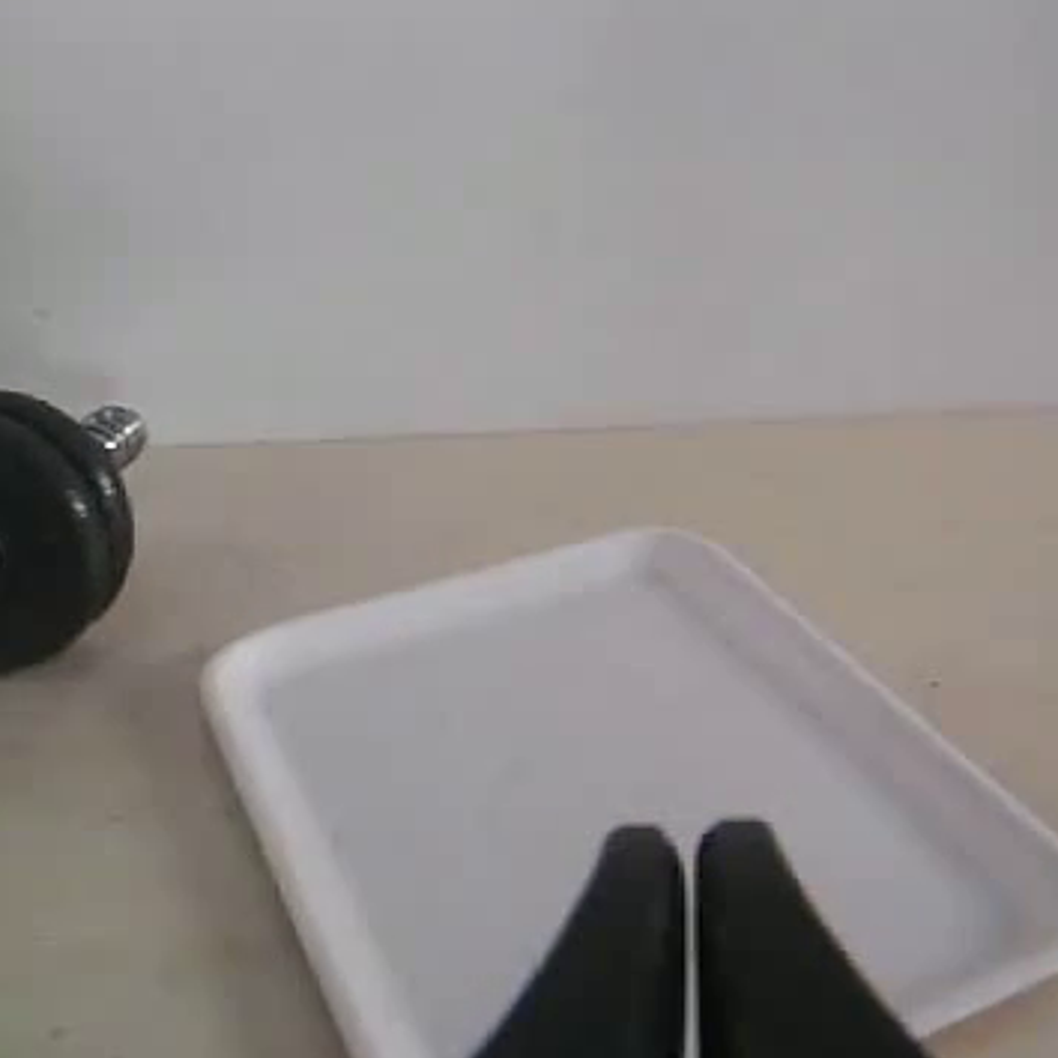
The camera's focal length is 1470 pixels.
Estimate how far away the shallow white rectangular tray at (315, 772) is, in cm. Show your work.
Actual span ≈ 20.9 cm
Opposite edges: (287, 913), (940, 738)
Apparent span = √((940 - 287)² + (913 - 738)²) = 676 px
Depth = focal length · actual span / apparent span = 1470 · 20.9 / 676 = 45.4 cm
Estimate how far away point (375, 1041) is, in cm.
37.0
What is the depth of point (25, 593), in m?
0.500
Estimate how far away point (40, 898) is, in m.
0.421
